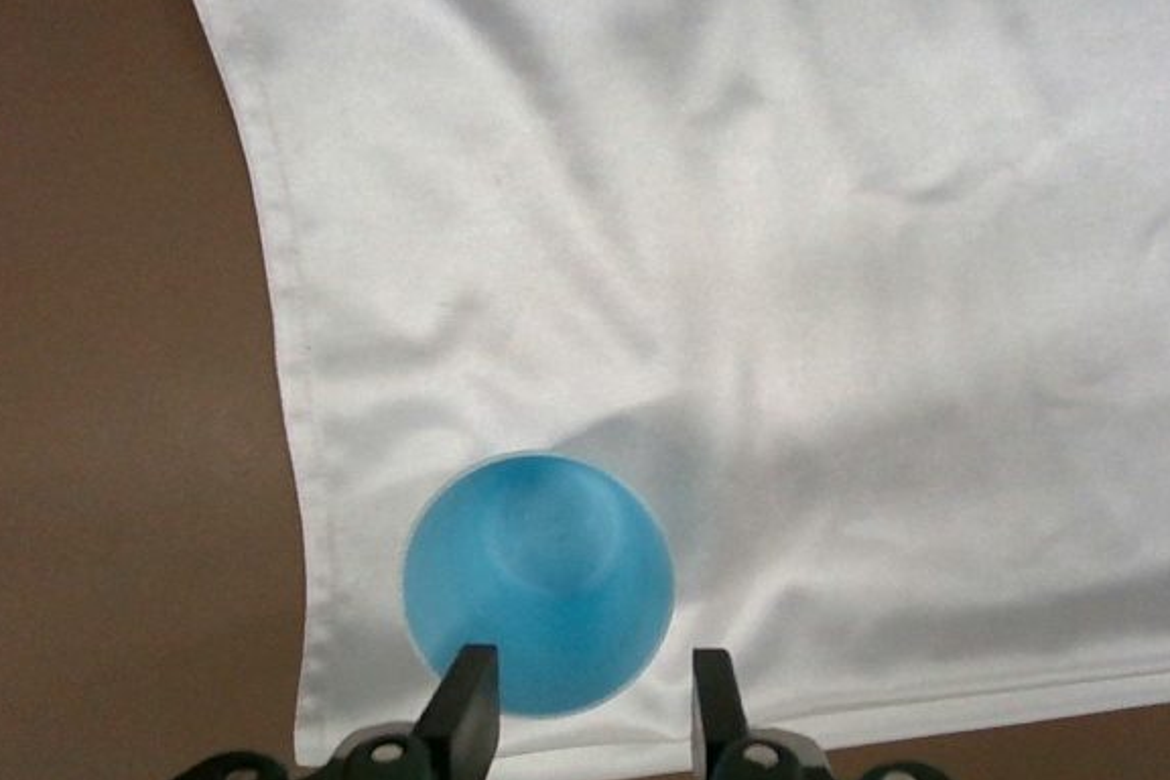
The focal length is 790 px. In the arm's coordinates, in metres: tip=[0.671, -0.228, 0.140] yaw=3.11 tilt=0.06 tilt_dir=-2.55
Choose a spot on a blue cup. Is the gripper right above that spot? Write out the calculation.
Blue cup: at (539, 581)
Spot straight below the gripper: (597, 609)
Gap right in the picture ≈ -0.017 m
Gap up in the picture ≈ 0.008 m
Picture right, in the arm's axes = (cos(yaw), sin(yaw)) = (cos(3.11), sin(3.11)) = (-1.000, 0.032)
Picture up, in the arm's axes = (-sin(yaw), cos(yaw)) = (-0.032, -1.000)
Move = gap right · picture right + gap up · picture up = -0.017 · (-1.000, 0.032) + 0.008 · (-0.032, -1.000) = (0.017, -0.009) m
New position = tip + move = (0.671, -0.228) + (0.017, -0.009) = (0.688, -0.237) m
Distance to move = √(0.017² + (-0.009)²) = 0.019 m
Lined up (within 0.02 m)? 0.019 < 0.02, so yes
